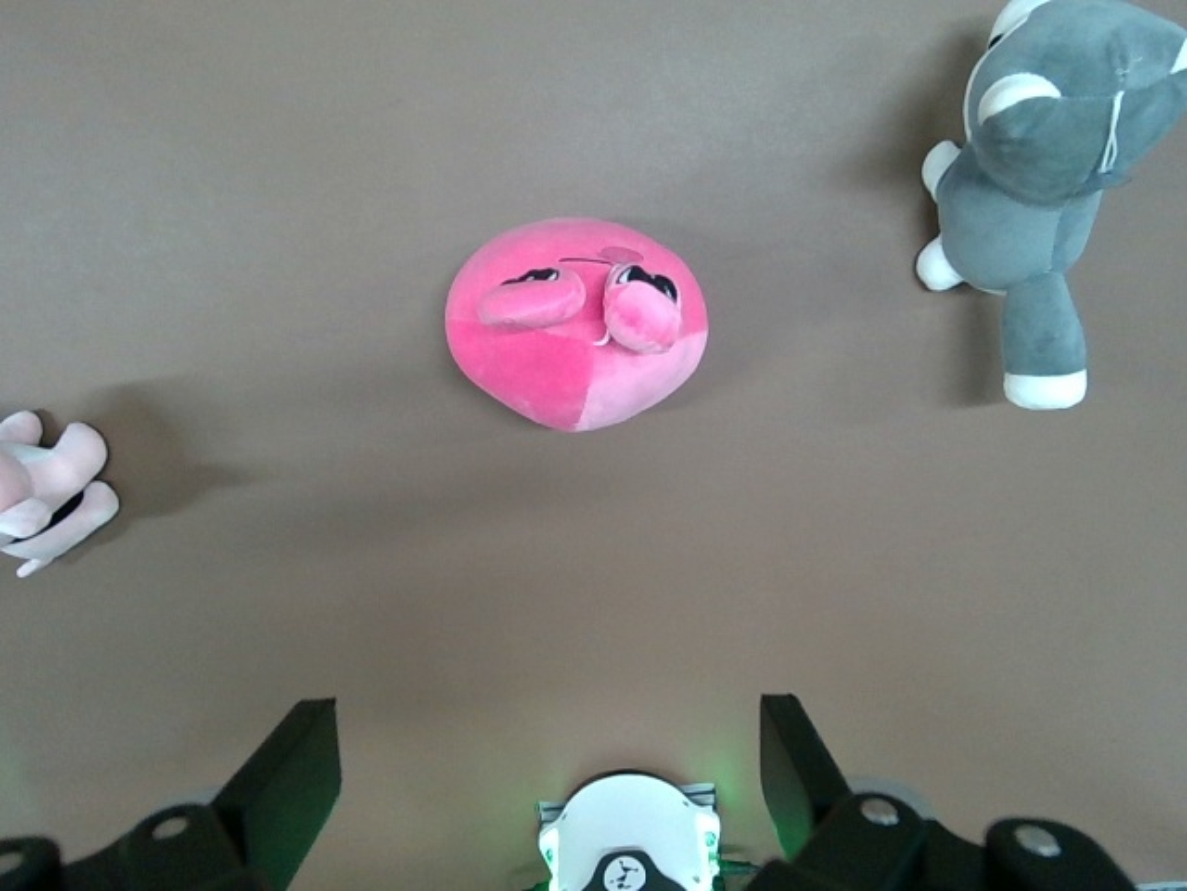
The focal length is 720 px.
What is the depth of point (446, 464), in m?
0.634
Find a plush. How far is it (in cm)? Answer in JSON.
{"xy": [1078, 84], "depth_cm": 40.4}
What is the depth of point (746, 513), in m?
0.646
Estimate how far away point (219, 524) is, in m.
0.651
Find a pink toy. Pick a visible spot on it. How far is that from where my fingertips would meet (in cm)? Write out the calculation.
Where the fingertips would meet: at (550, 710), depth ~ 16.4 cm
Pink toy: at (575, 316), depth ~ 43.9 cm
Forward = object depth - fingertip depth = 43.9 - 16.4 = 27.5 cm
Right of the fingertips ~ -0.3 cm
Down from the fingertips ~ -14.0 cm
Total distance = sqrt(forward**2 + right**2 + down**2) = sqrt(27.5**2 + (-0.3)**2 + (-14.0)**2) = 30.9 cm
